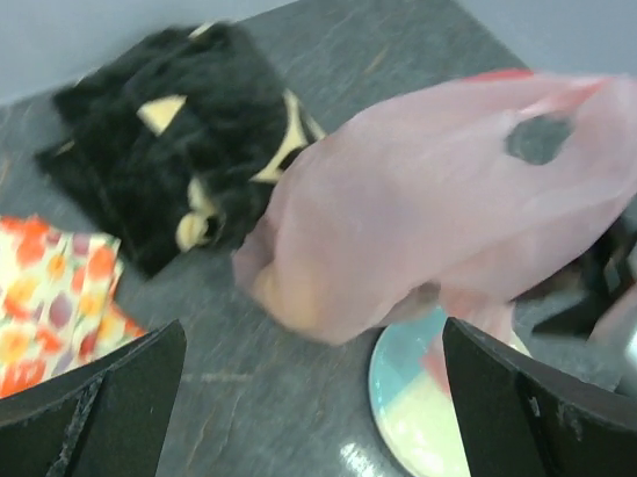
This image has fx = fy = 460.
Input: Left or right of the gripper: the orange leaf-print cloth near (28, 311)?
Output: left
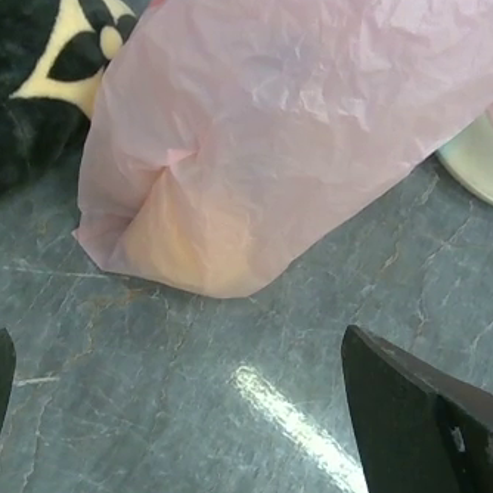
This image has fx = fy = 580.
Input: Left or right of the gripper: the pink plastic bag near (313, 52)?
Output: right
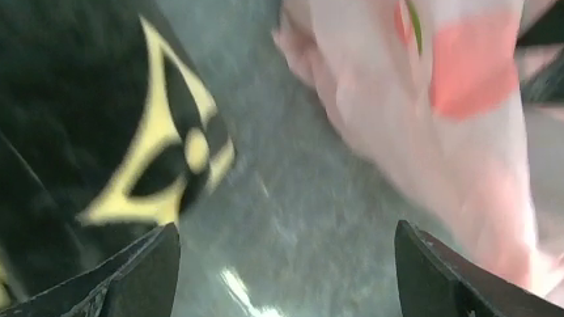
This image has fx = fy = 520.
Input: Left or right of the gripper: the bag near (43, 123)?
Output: left
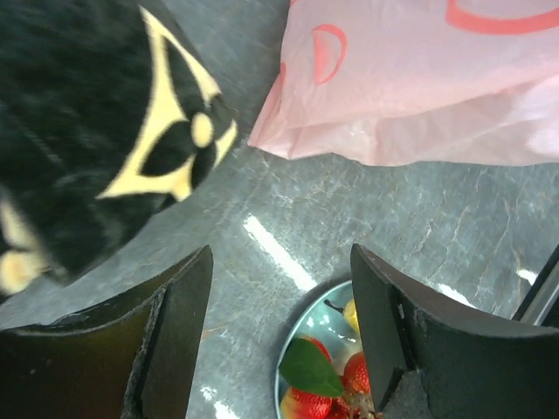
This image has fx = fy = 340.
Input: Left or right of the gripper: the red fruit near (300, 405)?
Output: right
